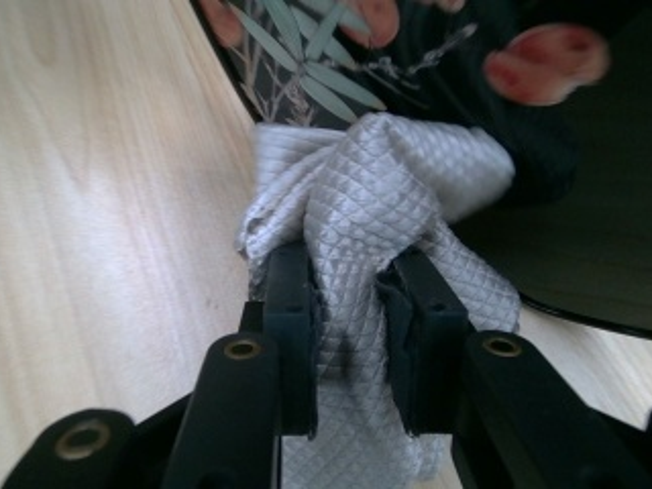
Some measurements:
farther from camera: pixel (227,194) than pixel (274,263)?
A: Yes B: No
A
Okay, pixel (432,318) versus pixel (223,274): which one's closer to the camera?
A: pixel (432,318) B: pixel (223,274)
A
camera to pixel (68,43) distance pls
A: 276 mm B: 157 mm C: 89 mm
B
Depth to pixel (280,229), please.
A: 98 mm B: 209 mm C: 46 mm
A
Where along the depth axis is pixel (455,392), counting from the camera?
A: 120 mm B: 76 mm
B
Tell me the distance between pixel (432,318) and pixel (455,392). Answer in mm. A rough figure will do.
14 mm
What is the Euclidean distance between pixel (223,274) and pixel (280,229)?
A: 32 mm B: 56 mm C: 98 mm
B
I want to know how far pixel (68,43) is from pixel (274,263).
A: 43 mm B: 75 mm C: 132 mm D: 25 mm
C
